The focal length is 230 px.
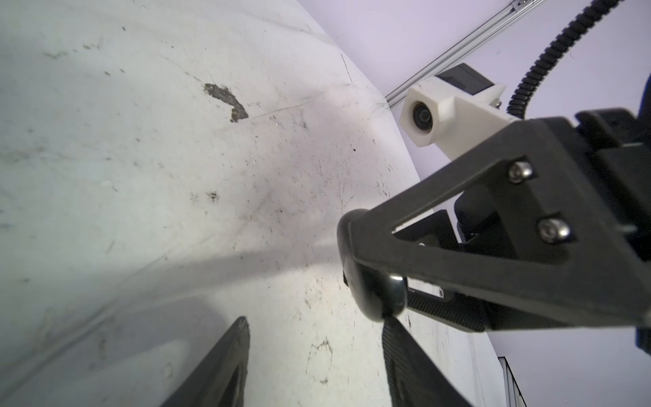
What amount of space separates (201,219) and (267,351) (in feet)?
0.227

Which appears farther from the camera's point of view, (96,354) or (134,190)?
(134,190)

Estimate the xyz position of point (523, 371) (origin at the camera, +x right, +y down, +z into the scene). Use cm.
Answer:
(49.1, 38.4, 55.1)

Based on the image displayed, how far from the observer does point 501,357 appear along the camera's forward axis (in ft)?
1.868

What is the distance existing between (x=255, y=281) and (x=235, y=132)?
0.093m

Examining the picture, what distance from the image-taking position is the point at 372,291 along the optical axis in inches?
3.70

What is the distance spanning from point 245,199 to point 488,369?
0.531 metres

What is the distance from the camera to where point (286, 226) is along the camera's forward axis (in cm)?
15.8

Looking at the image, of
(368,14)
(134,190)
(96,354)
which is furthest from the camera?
(368,14)

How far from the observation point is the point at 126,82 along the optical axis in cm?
11.2

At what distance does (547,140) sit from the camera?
0.264ft

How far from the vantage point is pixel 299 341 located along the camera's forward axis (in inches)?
5.16

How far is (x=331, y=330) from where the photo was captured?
0.153m

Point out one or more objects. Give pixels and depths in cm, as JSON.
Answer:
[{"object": "single black case", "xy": [373, 277], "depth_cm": 9.2}]

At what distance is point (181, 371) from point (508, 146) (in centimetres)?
14.5

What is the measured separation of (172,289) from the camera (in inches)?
3.70

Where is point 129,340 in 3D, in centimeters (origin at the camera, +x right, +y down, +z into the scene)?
(-6.5, 4.5, 7.8)

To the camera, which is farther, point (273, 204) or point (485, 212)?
point (273, 204)
